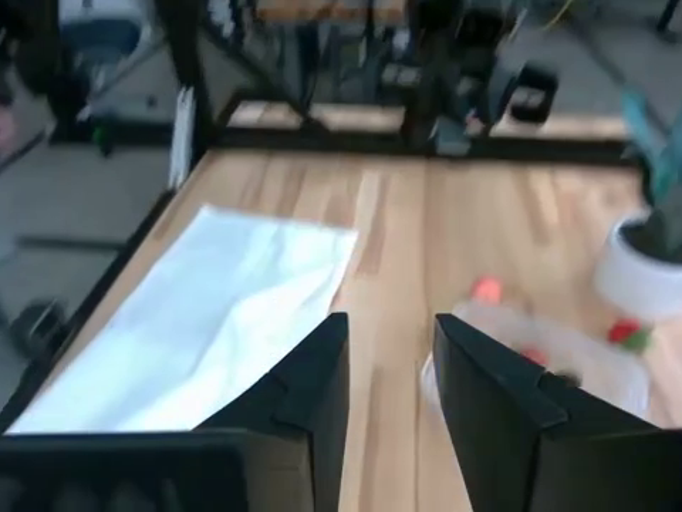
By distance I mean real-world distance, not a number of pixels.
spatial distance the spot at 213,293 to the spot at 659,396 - 1.6ft
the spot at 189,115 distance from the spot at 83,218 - 5.6ft
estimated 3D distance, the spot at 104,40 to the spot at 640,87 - 11.3ft
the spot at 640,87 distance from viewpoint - 10.5ft
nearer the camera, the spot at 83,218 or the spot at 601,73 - the spot at 83,218
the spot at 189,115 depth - 2.5ft
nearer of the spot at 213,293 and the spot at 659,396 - the spot at 659,396
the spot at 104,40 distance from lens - 7.8ft
